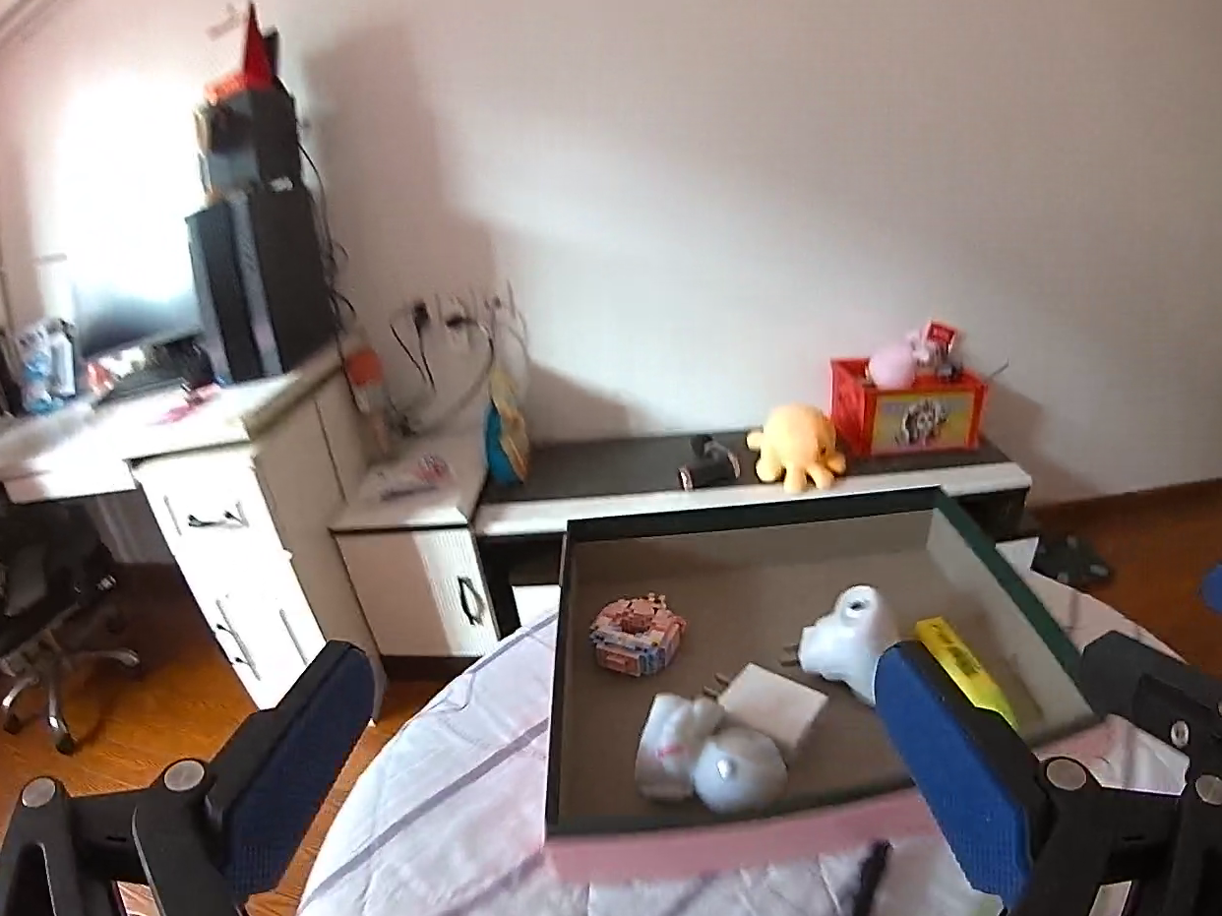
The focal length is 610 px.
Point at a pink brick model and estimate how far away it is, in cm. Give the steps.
Position in the image: (638, 635)
Edges: (591, 643), (684, 629)
Span in the image = √((684 - 591)² + (643 - 629)²) = 94 px
Actual span ≈ 5.7 cm
Distance from the camera = focal length · actual span / span in the image = 610 · 5.7 / 94 = 37.0 cm
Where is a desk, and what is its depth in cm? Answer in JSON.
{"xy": [220, 502], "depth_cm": 89.9}
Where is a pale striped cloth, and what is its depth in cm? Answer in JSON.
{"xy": [457, 856], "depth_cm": 24.5}
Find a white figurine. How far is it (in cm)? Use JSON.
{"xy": [707, 758], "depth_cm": 24.9}
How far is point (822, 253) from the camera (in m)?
1.279
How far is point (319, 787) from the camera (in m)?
0.080
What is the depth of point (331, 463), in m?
1.143
